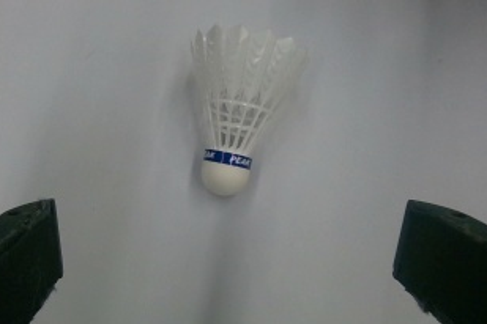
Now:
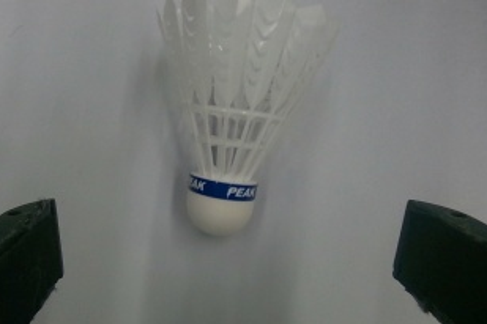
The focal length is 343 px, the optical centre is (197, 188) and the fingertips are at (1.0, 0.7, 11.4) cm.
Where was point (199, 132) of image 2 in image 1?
[212, 118]
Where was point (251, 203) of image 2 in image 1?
[247, 171]
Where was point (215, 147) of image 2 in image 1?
[223, 127]
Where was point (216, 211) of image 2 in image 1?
[221, 174]
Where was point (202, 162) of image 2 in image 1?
[213, 139]
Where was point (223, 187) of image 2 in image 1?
[228, 155]
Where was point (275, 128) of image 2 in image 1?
[264, 117]
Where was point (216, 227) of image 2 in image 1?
[221, 186]
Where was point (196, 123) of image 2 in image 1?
[211, 111]
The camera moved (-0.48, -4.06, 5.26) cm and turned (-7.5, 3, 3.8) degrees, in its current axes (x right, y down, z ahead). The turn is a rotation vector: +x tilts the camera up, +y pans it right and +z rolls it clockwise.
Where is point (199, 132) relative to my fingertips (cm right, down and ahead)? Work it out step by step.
Match in image 1: (212, 118)
Lens distortion: small
With the camera's turn undone = (212, 118) rotated by (7.5, -3, -3.8) degrees = (188, 69)
Parallax in y = 69 − 132 = -63 px
Pixels from centre = 69 − 188 = -119 px
Depth = (focal length × move down − pixels from centre × move ahead) ÷ parallax = (343 × (-4.06) − (-119) × 5.26) ÷ (-63) = (-1392.58 − (-625.94)) ÷ (-63) = -766.64 ÷ (-63) = 12.2 cm
Right of the camera = (x − centre x) × depth ÷ focal length = (199 − 197) × 12.2 ÷ 343 = 0.1 cm
Down from the camera = (y − centre y) × depth ÷ focal length = (132 − 188) × 12.2 ÷ 343 = -2.0 cm
From the fingertips = (right, down, depth) − fingertips = (0.1, -2.0, 12.2) − (1.0, 0.7, 11.4) = (-0.9, -2.7, 0.8) cm
Between the fingers? no
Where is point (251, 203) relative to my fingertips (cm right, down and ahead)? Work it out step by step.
Match in image 1: (247, 171)
Lens distortion: small
With the camera's turn undone = (247, 171) rotated by (7.5, -3, -3.8) degrees = (227, 123)
Parallax in y = 123 − 203 = -80 px
Pixels from centre = 123 − 188 = -65 px
Depth = (focal length × move down − pixels from centre × move ahead) ÷ parallax = (343 × (-4.06) − (-65) × 5.26) ÷ (-80) = (-1392.58 − (-341.9)) ÷ (-80) = -1050.68 ÷ (-80) = 13.1 cm
Right of the camera = (x − centre x) × depth ÷ focal length = (251 − 197) × 13.1 ÷ 343 = 2.1 cm
Down from the camera = (y − centre y) × depth ÷ focal length = (203 − 188) × 13.1 ÷ 343 = 0.6 cm
From the fingertips = (right, down, depth) − fingertips = (2.1, 0.6, 13.1) − (1.0, 0.7, 11.4) = (1.1, -0.1, 1.7) cm
Between the fingers? no
